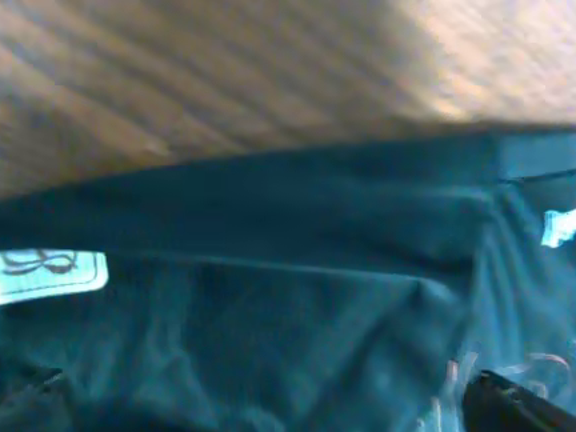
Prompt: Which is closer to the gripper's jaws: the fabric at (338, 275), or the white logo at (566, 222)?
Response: the fabric

